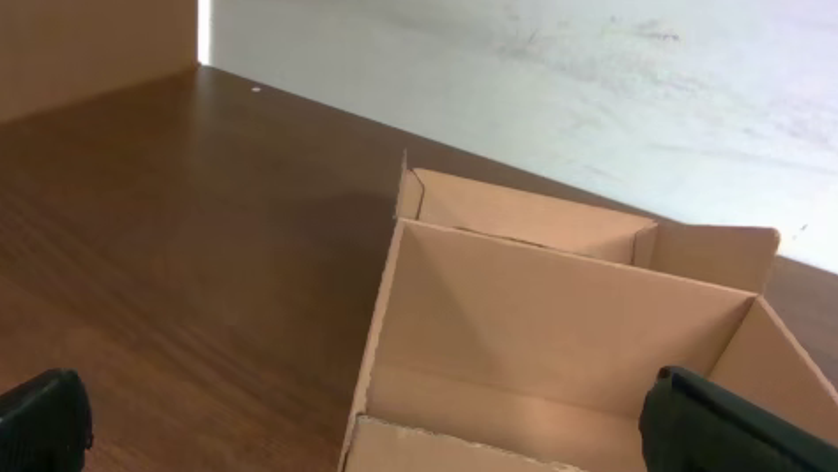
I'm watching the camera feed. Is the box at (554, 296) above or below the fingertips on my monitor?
Above
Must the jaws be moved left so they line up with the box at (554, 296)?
No
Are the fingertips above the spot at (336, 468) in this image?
Yes
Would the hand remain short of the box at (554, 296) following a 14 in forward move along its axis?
No
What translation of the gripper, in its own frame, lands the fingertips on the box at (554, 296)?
Right 3.7 in, down 4.3 in, forward 7.0 in
